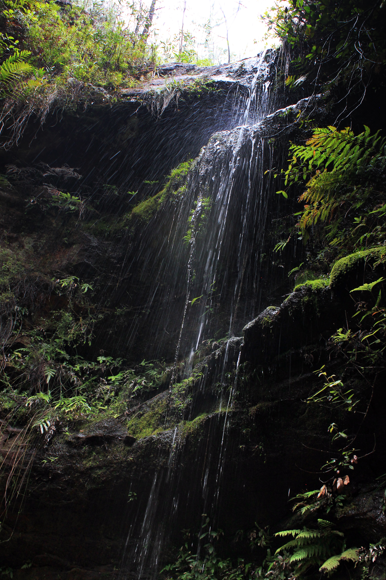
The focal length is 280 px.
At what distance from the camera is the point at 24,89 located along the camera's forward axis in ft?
21.6

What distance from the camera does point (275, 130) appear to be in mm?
5404

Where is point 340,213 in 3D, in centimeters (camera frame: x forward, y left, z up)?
(378, -198, 103)

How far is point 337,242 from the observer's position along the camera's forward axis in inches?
149

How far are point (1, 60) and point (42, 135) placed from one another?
1847 millimetres

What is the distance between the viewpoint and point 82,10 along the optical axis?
28.6ft

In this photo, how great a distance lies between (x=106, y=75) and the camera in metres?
7.47

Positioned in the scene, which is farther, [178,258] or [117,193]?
[117,193]

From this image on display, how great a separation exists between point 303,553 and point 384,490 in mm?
982

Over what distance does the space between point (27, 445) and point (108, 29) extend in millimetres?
10771

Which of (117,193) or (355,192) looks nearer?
(355,192)

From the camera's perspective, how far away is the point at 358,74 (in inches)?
181

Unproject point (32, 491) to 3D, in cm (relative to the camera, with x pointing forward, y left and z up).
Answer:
(357, 204, -256)

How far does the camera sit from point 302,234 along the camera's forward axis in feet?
14.0

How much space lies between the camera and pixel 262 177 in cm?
543

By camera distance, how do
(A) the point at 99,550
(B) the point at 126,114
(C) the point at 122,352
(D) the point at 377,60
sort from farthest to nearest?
(B) the point at 126,114
(C) the point at 122,352
(D) the point at 377,60
(A) the point at 99,550

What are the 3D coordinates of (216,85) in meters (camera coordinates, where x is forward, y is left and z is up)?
(7.49, -0.64, 5.42)

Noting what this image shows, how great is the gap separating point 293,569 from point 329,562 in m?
0.49

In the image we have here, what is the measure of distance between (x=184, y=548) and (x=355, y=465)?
233cm

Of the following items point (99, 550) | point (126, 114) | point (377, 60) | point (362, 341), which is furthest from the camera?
point (126, 114)

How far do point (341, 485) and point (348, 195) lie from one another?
326 cm

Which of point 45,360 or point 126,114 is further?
point 126,114

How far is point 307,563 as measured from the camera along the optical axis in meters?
2.70
